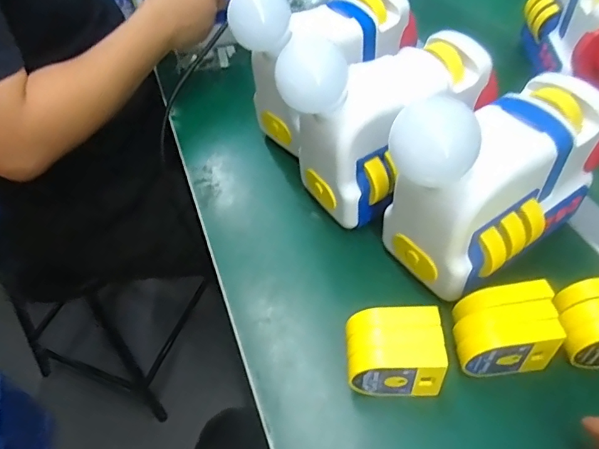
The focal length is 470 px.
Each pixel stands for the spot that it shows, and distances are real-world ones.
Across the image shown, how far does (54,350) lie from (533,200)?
117.6 cm

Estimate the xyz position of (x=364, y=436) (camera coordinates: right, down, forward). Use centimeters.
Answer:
(7.6, 24.6, 55.1)

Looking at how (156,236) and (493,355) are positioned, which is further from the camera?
(156,236)

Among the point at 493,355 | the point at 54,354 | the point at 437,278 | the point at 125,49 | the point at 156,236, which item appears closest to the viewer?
the point at 493,355

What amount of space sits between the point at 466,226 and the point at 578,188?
15.2cm

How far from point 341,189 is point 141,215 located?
0.429 m

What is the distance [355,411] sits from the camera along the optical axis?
0.572 meters

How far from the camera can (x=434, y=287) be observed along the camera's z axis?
0.424 metres

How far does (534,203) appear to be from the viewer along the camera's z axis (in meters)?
0.392

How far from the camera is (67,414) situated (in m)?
1.166

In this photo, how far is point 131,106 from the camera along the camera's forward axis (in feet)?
2.299

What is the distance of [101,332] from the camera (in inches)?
47.82

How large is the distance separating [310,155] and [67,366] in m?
1.018

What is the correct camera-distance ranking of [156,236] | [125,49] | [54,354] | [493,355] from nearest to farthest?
[493,355]
[125,49]
[156,236]
[54,354]

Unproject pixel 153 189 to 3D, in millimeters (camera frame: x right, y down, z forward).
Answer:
(-230, -56, 745)

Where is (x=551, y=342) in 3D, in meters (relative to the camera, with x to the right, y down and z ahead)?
(0.190, 0.089, 0.356)

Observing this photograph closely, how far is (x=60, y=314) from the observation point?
1189 mm

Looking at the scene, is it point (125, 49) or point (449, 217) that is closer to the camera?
point (449, 217)

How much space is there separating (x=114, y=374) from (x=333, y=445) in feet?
2.696

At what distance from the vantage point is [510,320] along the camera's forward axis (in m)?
0.364

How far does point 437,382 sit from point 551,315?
10.1cm

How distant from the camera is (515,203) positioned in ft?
1.256

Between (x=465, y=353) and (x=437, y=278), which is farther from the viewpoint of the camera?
(x=437, y=278)
